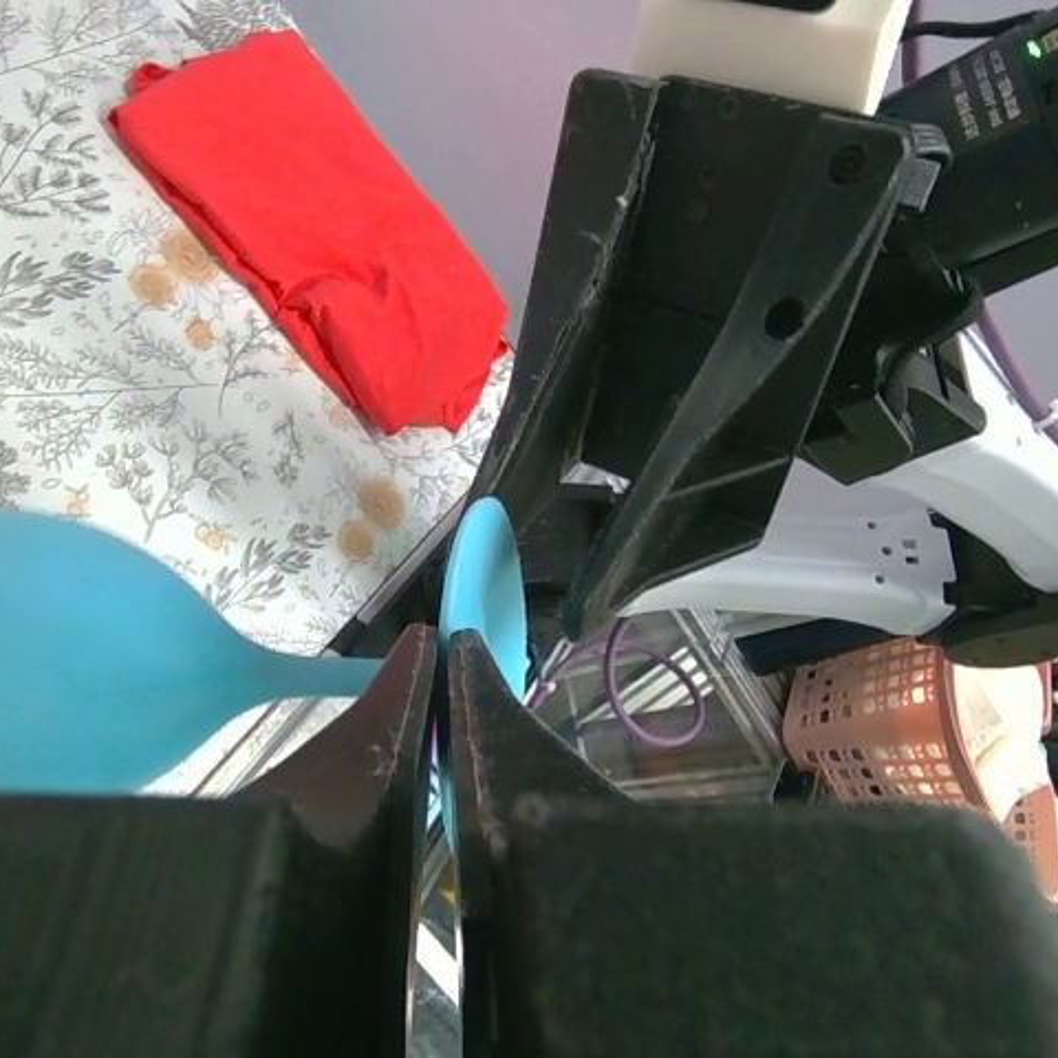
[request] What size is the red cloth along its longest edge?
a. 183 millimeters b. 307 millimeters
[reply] b
